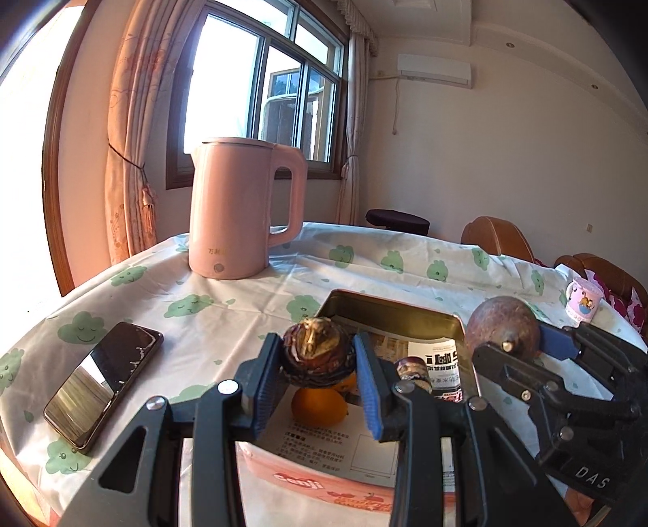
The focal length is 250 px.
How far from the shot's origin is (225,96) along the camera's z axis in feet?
3.382

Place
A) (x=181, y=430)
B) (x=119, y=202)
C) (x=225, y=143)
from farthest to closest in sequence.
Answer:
(x=119, y=202)
(x=225, y=143)
(x=181, y=430)

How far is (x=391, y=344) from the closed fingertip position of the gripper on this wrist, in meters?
0.158

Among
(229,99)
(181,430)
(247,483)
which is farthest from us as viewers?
(229,99)

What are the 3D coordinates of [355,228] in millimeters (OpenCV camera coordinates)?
(78, -100, 491)

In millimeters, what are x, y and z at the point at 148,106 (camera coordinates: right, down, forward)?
(-581, -590, 547)

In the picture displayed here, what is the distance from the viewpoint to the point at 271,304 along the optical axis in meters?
0.311

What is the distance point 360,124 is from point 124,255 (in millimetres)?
2251

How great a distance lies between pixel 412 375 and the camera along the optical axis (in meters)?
0.177

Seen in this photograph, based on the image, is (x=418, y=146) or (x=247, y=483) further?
(x=418, y=146)

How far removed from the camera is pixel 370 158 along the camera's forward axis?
7.964 feet

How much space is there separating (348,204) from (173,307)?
7.446ft

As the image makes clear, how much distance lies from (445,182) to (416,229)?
72.6 centimetres

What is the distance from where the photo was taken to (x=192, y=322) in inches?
10.20

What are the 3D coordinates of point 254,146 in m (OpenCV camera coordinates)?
(-0.090, -0.187, 0.310)

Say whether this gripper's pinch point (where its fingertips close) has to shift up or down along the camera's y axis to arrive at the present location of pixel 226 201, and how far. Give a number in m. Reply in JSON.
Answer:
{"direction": "up", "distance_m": 0.143}

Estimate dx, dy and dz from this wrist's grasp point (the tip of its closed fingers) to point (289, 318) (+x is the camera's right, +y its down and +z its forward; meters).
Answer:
(-0.032, 0.014, 0.158)

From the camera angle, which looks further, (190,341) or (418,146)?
(418,146)

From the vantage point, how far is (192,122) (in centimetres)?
92.6

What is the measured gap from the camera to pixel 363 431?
160 mm

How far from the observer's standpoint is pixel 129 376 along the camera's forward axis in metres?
0.160

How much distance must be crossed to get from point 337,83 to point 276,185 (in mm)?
1390

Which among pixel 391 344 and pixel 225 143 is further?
pixel 225 143

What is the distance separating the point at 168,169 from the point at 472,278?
44.23 inches

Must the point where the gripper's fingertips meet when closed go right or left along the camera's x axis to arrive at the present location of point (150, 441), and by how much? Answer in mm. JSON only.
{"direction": "left", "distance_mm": 47}

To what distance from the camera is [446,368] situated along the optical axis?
0.709 feet

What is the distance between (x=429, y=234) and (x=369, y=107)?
155.3 centimetres
